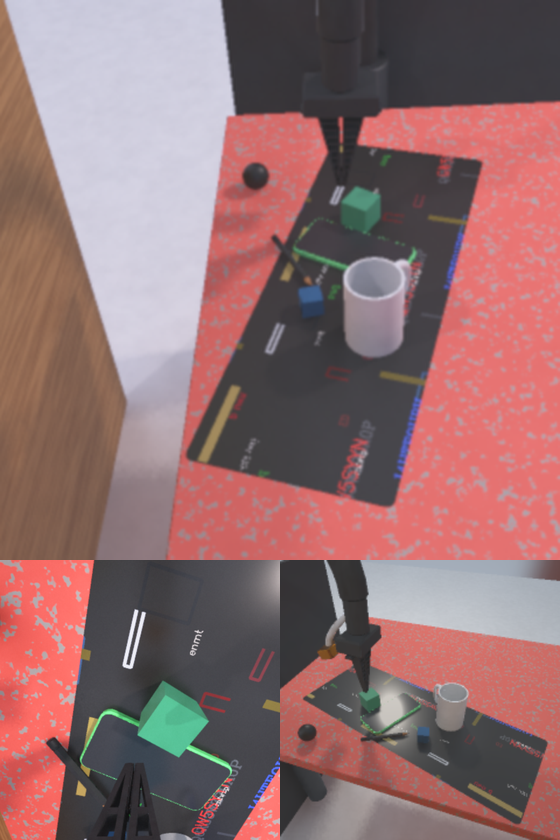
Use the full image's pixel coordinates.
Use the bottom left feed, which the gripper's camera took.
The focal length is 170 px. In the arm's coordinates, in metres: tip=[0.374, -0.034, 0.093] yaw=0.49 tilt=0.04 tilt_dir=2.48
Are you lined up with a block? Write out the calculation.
Block: at (171, 719)
Where the gripper would land: (142, 714)
Error right in the image ≈ 0.025 m
Error up in the image ≈ 0.016 m, after correcting for the viewing angle (in raw pixels, the point is below the landing spot)
Image right, in the arm's axes = (cos(yaw), sin(yaw)) = (cos(0.49), sin(0.49)) = (0.882, 0.471)
Image up, in the arm's axes = (-sin(yaw), cos(yaw)) = (-0.471, 0.882)
Move = error right × image right + error up × image up = 0.025 × (0.882, 0.471) + 0.016 × (-0.471, 0.882) = (0.015, 0.026) m
New position = tip + move = (0.374, -0.034) + (0.015, 0.026) = (0.389, -0.008) m
Distance to move = √(0.015² + 0.026²) = 0.030 m
Lined up (within 0.02 m)? 0.030 ≥ 0.02, so no
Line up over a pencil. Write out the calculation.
Pencil: at (77, 770)
Where the gripper would land: (142, 714)
Error right in the image ≈ -0.070 m
Error up in the image ≈ -0.063 m
Image right, in the arm's axes = (cos(yaw), sin(yaw)) = (cos(0.49), sin(0.49)) = (0.882, 0.471)
Image up, in the arm's axes = (-sin(yaw), cos(yaw)) = (-0.471, 0.882)
Move = error right × image right + error up × image up = -0.070 × (0.882, 0.471) + (-0.063) × (-0.471, 0.882) = (-0.032, -0.089) m
New position = tip + move = (0.374, -0.034) + (-0.032, -0.089) = (0.342, -0.123) m
Distance to move = √((-0.032)² + (-0.089)²) = 0.095 m
Lined up already (within 0.02 m)? 0.095 ≥ 0.02, so no
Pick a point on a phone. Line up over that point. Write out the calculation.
Phone: at (161, 766)
Where the gripper would land: (142, 714)
Error right in the image ≈ 0.020 m
Error up in the image ≈ -0.056 m
Image right, in the arm's axes = (cos(yaw), sin(yaw)) = (cos(0.49), sin(0.49)) = (0.882, 0.471)
Image up, in the arm's axes = (-sin(yaw), cos(yaw)) = (-0.471, 0.882)
Move = error right × image right + error up × image up = 0.020 × (0.882, 0.471) + (-0.056) × (-0.471, 0.882) = (0.044, -0.040) m
New position = tip + move = (0.374, -0.034) + (0.044, -0.040) = (0.418, -0.074) m
Distance to move = √(0.044² + (-0.040)²) = 0.059 m
Lined up already (within 0.02 m)? 0.059 ≥ 0.02, so no
